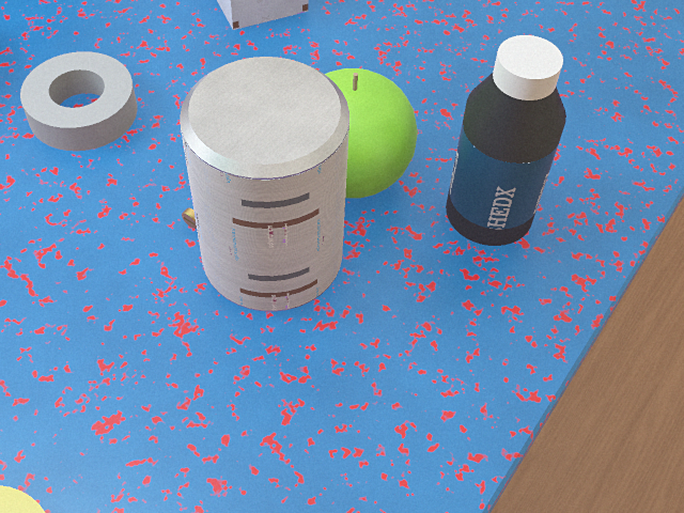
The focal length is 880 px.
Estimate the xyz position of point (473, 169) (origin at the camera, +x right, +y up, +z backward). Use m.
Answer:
(0.066, 0.044, -0.444)

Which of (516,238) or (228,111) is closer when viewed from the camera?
(228,111)

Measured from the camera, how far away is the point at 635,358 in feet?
3.759

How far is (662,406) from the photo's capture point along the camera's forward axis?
1.106m

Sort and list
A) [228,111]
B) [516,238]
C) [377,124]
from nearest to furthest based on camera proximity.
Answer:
[228,111] → [377,124] → [516,238]

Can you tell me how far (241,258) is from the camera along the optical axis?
414mm

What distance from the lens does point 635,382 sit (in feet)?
3.692

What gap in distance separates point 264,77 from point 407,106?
0.329 ft

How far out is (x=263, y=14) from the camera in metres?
0.579

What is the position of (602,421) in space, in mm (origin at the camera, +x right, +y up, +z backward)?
(321, -204, -1091)

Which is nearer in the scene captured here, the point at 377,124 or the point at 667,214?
the point at 377,124

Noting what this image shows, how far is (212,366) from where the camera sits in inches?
17.04

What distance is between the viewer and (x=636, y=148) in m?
0.529

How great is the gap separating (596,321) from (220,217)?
201mm

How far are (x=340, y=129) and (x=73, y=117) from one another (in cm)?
19.7

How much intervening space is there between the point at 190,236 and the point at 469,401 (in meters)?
0.173

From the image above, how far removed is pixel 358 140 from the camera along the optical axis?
449 millimetres

